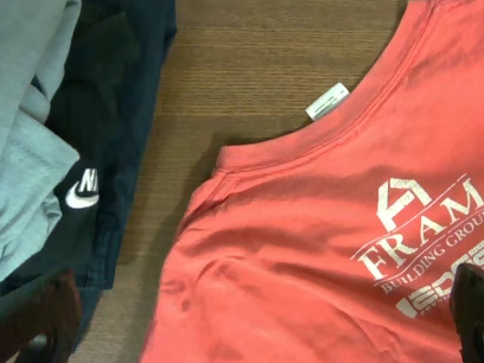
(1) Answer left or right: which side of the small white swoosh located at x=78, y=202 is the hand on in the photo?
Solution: right
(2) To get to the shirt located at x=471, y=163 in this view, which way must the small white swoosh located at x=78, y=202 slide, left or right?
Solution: right
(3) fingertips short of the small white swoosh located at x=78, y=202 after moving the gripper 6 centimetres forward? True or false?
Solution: true
